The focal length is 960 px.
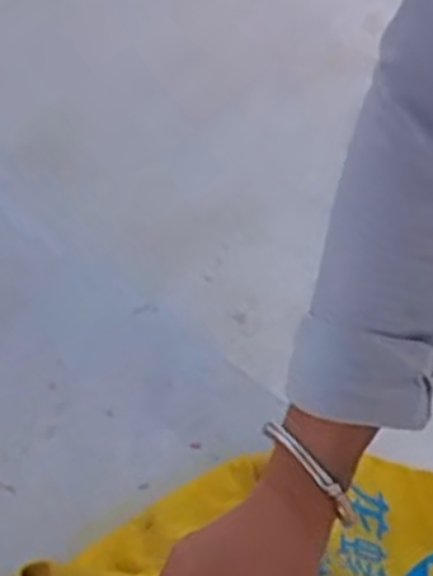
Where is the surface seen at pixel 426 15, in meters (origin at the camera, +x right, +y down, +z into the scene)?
(0.079, -0.103, 0.363)

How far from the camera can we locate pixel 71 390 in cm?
76.7

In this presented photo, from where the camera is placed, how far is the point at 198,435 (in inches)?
28.84

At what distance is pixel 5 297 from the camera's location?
2.835 ft

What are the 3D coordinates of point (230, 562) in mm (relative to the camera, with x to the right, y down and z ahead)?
(7, 132, 458)

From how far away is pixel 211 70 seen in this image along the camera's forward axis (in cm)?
202.1

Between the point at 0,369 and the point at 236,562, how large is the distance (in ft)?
1.23

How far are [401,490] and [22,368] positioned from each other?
1.040 feet

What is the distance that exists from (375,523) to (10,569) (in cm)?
25.3

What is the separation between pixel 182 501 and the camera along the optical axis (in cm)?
65.9

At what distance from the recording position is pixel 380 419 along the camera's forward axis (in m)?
0.46

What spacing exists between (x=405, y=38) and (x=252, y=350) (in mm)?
1049

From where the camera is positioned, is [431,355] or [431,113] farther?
[431,355]

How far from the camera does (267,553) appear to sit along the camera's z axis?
45.8cm

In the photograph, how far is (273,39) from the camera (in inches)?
85.71

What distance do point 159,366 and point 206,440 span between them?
0.306ft

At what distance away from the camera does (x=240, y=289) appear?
1516 mm

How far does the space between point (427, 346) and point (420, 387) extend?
21 mm

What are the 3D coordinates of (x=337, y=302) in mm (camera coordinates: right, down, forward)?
(56, 7, 447)
